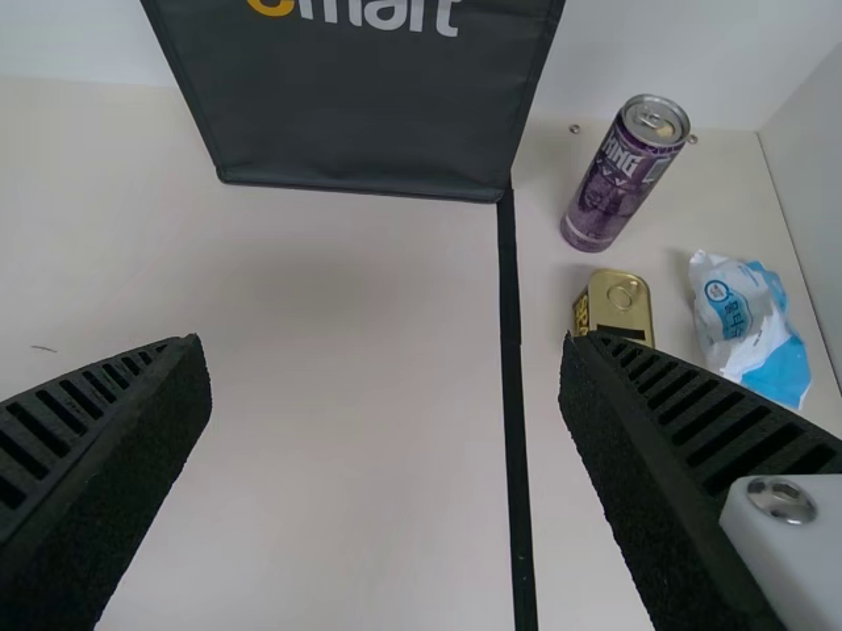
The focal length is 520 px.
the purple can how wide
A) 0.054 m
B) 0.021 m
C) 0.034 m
A
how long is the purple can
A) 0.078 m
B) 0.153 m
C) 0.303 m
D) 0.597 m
B
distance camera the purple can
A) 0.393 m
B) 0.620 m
A
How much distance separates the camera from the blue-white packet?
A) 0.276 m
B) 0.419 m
B
